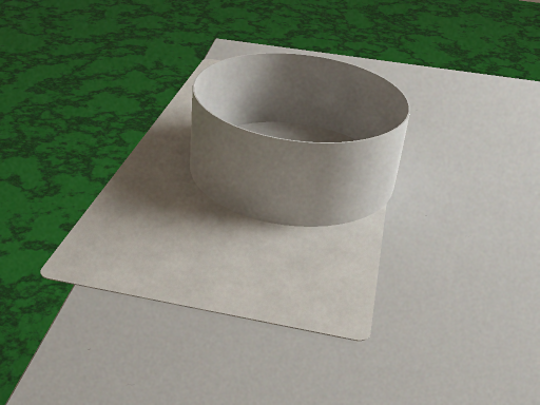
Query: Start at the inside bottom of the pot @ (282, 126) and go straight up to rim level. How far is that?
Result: Approx. 93 mm
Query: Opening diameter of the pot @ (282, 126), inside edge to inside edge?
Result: Approx. 237 mm
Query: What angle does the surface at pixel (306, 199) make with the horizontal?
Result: Approx. 90°
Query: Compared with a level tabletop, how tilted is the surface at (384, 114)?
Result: Approx. 90°
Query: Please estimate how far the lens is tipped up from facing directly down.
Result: Approx. 59°
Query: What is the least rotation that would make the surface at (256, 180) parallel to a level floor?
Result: Approx. 90°
